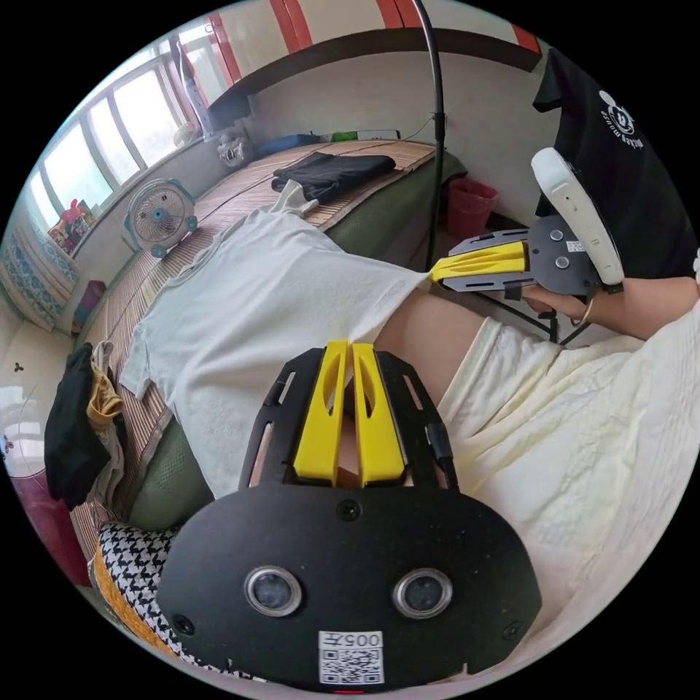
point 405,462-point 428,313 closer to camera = point 405,462
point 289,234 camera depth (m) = 0.47
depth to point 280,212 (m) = 0.55
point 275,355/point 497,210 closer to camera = point 275,355
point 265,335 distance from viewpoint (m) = 0.24
